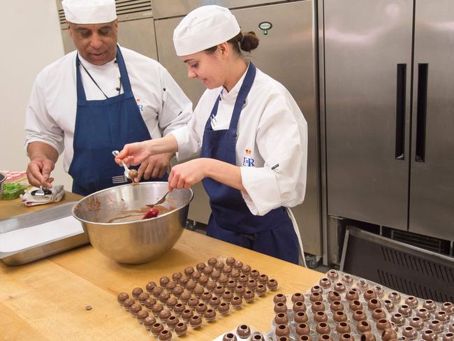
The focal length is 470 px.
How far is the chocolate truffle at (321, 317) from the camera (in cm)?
110.4
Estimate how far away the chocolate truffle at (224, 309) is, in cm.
122.5
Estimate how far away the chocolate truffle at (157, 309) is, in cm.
122.9
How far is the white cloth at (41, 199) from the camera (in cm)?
217.2
